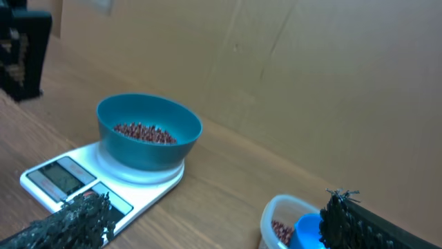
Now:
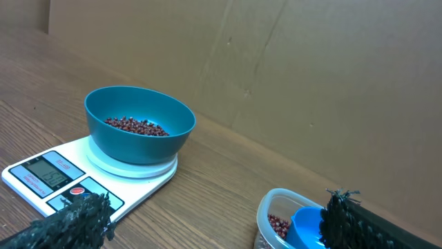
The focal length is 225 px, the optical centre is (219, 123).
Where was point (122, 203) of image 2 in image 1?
[131, 207]
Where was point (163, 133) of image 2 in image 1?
[170, 139]
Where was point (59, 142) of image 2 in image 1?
[71, 147]
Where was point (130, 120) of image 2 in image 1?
[139, 125]
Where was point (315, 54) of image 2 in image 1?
[320, 60]
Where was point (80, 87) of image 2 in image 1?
[90, 92]
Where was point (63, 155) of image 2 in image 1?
[76, 160]
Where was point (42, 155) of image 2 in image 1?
[56, 161]
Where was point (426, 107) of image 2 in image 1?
[432, 115]
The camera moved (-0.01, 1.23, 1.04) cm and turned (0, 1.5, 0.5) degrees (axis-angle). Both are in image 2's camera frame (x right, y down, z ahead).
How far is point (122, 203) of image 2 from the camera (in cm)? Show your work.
Match in image 1: (131, 207)
Lens distortion: small
With the camera's turn undone = (131, 207) rotated by (0, -1.5, -0.5) degrees = (125, 209)
Shift in y = 209 - 203 = 6 px, too small to triangulate
Estimated depth: about 28.4 cm
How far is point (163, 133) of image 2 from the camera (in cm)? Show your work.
Match in image 1: (170, 139)
Lens distortion: small
With the camera's turn undone = (170, 139) rotated by (0, -1.5, -0.5) degrees = (164, 140)
Shift in y = 140 - 133 = 7 px, too small to triangulate
Estimated depth: about 41.4 cm
